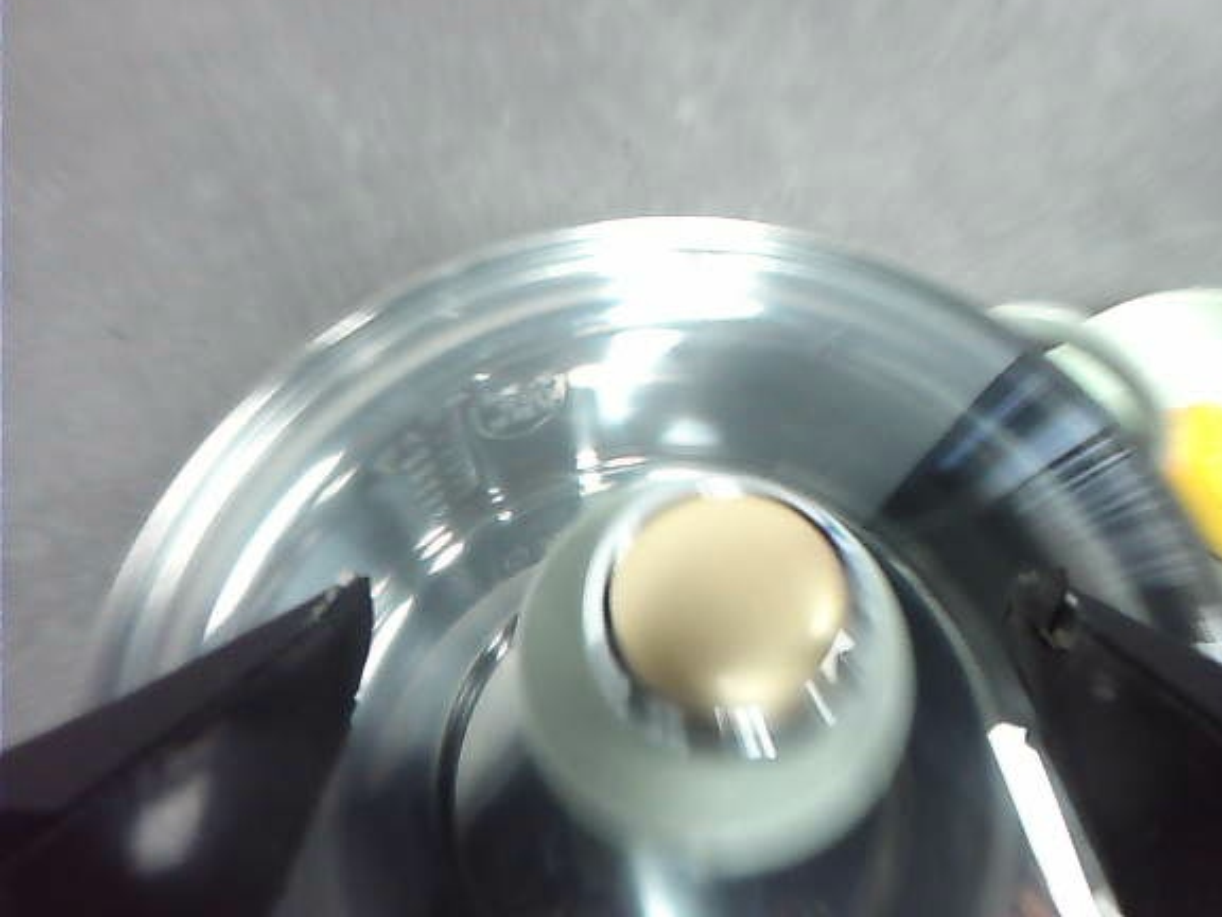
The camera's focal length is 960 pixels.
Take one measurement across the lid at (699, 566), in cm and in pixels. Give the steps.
True span ~ 24.0 cm
Edges: (126, 566), (1206, 566)
Span in the image = 1206 - 126 = 1080 px
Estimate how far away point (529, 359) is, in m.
0.25
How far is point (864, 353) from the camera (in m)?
0.26
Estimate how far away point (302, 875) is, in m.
0.22
